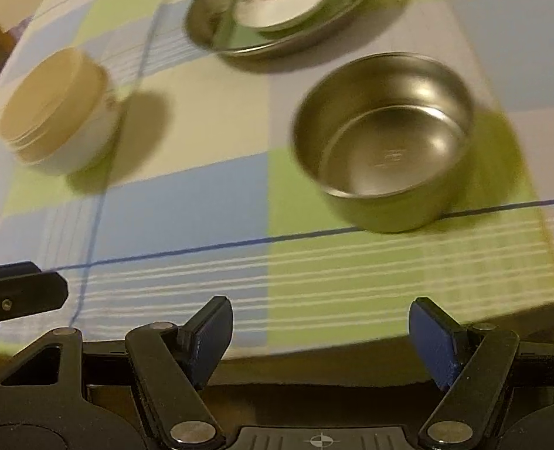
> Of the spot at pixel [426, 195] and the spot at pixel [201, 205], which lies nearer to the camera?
the spot at pixel [426, 195]
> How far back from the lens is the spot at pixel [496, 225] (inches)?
9.4 in
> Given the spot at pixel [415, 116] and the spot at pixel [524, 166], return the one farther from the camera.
the spot at pixel [415, 116]
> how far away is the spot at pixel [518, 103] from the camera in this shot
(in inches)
10.6 in
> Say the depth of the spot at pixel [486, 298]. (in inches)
8.8 in
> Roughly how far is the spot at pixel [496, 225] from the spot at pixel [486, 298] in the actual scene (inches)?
1.8 in
